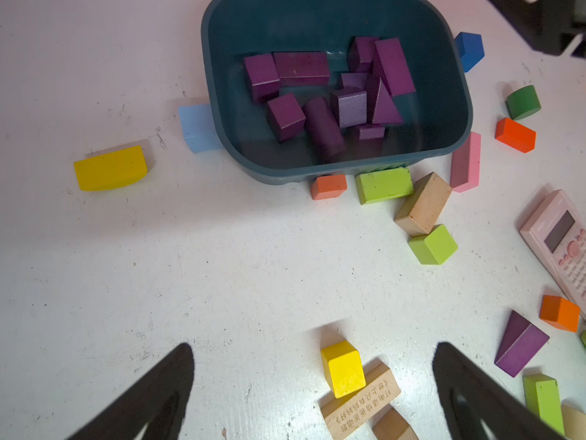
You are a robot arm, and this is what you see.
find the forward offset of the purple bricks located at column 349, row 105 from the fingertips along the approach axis 8.0 in
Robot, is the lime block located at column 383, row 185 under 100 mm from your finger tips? no
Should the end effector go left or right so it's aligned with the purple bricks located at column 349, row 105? right
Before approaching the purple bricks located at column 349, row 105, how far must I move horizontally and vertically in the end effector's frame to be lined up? right by 1.4 in and up by 2.8 in
